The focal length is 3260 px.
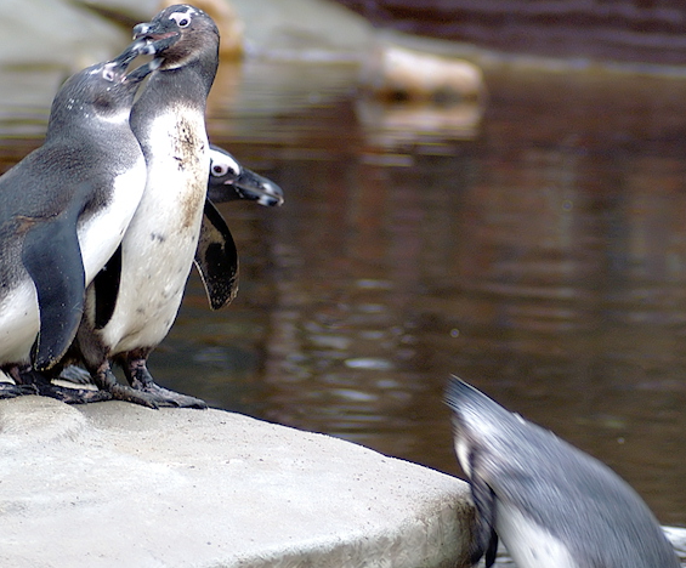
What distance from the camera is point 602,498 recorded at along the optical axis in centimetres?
453

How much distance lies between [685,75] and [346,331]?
21.4 metres

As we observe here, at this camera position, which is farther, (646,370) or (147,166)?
(646,370)

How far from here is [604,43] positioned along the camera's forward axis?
31.3 meters

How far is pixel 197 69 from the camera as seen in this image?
5.29m

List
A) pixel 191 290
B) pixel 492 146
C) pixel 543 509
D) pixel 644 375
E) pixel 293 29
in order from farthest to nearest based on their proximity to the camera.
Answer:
1. pixel 293 29
2. pixel 492 146
3. pixel 191 290
4. pixel 644 375
5. pixel 543 509

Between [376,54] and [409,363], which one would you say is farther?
[376,54]

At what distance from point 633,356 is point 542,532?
4425 millimetres

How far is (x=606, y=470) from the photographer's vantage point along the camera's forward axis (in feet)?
15.6

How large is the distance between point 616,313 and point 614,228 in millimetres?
3296

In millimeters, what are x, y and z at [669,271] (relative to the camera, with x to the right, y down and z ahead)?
(1157, -45, 11539)

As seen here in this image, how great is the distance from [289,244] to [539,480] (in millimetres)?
7514

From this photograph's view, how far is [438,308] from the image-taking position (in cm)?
999

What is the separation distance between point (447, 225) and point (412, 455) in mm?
6136

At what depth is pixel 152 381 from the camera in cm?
567

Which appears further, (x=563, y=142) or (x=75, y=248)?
(x=563, y=142)

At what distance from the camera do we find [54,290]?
472 centimetres

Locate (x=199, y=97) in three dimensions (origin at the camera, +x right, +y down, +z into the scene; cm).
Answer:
(-23, -30, 531)

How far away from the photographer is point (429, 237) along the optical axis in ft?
40.6

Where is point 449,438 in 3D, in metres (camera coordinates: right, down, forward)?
(0.24, 0.34, 7.17)

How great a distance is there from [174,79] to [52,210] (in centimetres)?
42

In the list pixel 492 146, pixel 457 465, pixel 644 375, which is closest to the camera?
pixel 457 465

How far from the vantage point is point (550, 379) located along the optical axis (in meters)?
8.28
